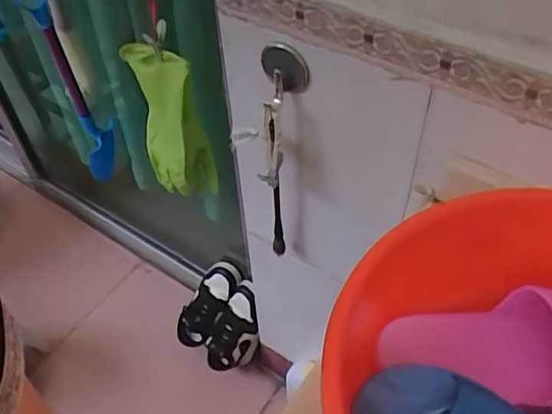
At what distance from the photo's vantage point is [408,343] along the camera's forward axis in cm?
46.2

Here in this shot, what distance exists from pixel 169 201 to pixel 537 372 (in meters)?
1.084

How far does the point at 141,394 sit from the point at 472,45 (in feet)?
3.442

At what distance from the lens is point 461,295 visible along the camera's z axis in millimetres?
478

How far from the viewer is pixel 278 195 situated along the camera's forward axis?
73.5cm

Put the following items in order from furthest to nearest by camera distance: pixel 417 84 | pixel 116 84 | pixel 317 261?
pixel 116 84
pixel 317 261
pixel 417 84

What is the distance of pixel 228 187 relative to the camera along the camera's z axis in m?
1.192

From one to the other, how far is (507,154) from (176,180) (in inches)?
23.56

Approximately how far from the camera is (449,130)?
1.786ft

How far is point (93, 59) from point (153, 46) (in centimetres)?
43.8

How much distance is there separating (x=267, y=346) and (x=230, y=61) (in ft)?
2.280

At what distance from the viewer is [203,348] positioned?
127.5 centimetres

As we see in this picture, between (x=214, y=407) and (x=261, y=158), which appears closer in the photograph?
(x=261, y=158)

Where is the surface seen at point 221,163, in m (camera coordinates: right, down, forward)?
(-0.112, -0.089, 1.153)

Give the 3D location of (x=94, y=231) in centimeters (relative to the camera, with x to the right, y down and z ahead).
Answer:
(-50.8, 7.0, 158.0)

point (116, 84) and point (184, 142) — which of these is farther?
point (116, 84)

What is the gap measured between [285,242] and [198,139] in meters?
0.268

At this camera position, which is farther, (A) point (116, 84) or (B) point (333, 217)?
(A) point (116, 84)

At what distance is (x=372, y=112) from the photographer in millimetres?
608

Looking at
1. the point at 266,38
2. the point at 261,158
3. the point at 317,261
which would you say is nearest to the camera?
the point at 266,38

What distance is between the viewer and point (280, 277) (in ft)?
3.278

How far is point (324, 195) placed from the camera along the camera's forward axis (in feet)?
2.421

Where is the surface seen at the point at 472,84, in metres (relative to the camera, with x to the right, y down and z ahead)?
(0.169, -0.105, 0.486)
